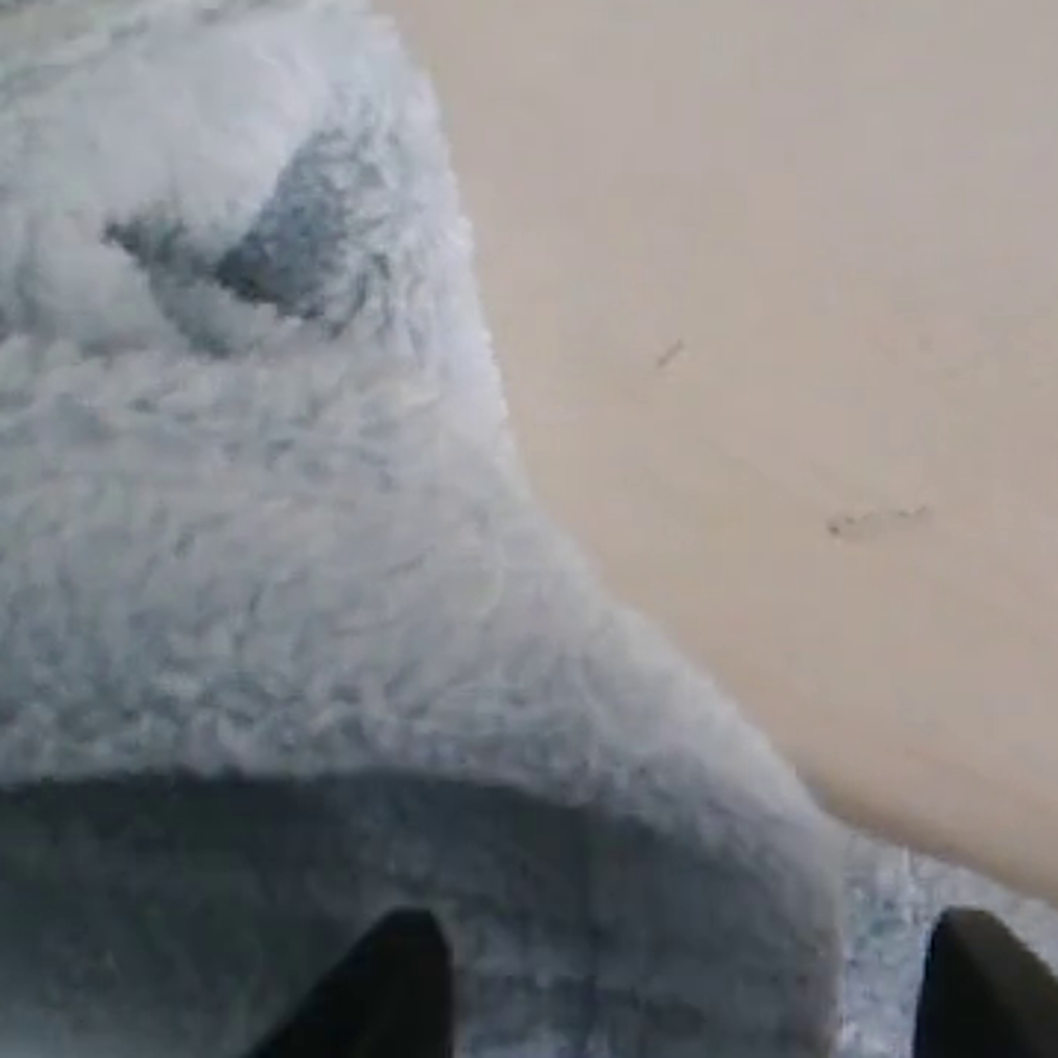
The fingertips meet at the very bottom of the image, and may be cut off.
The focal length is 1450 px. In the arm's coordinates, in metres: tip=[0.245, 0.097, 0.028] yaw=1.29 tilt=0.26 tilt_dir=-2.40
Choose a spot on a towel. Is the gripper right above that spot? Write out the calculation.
Towel: pixel (145, 576)
Where the gripper would land: (698, 998)
Offset right in the picture ≈ -0.032 m
Offset up in the picture ≈ 0.040 m
Picture right, in the arm's axes = (cos(yaw), sin(yaw)) = (cos(1.29), sin(1.29)) = (0.277, 0.961)
Picture up, in the arm's axes = (-sin(yaw), cos(yaw)) = (-0.961, 0.277)
Move = offset right × picture right + offset up × picture up = -0.032 × (0.277, 0.961) + 0.040 × (-0.961, 0.277) = (-0.047, -0.020) m
New position = tip + move = (0.245, 0.097) + (-0.047, -0.020) = (0.198, 0.077) m
Length of the move = √((-0.047)² + (-0.020)²) = 0.051 m
Lined up (within 0.02 m)? 0.051 ≥ 0.02, so no
